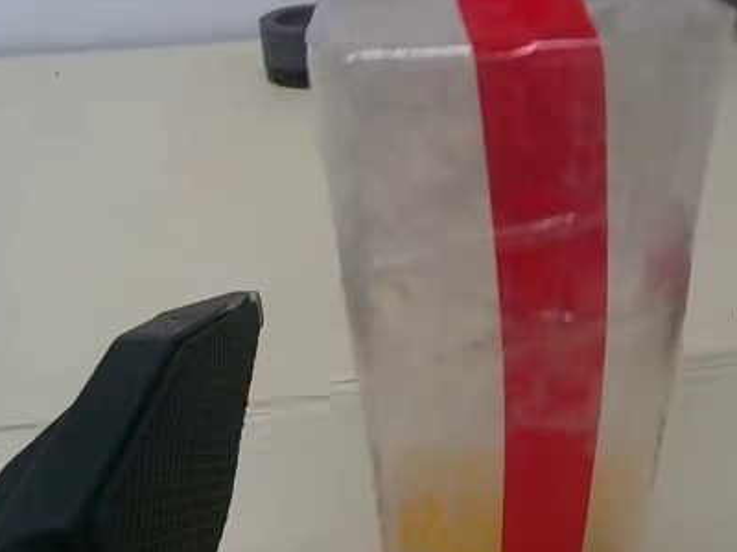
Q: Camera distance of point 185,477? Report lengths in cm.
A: Depth: 7.5 cm.
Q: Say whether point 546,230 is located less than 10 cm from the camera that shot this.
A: Yes
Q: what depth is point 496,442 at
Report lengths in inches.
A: It's roughly 3.6 in from the lens.
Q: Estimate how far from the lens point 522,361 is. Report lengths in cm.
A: Around 8.8 cm.
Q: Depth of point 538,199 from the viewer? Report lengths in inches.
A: 3.2 in or so.
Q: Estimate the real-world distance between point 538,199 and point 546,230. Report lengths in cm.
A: Approximately 0.4 cm.
